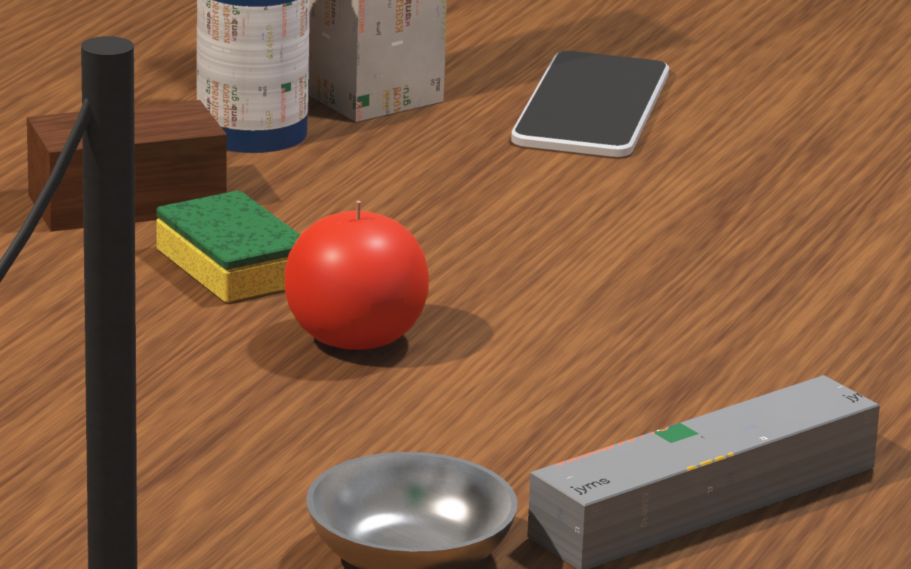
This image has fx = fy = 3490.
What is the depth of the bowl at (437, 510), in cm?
166.1
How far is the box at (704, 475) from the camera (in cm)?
177.7
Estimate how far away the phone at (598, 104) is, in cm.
222.1
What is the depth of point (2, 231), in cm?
201.2
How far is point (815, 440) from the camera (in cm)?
173.9
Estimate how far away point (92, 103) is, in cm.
138.2
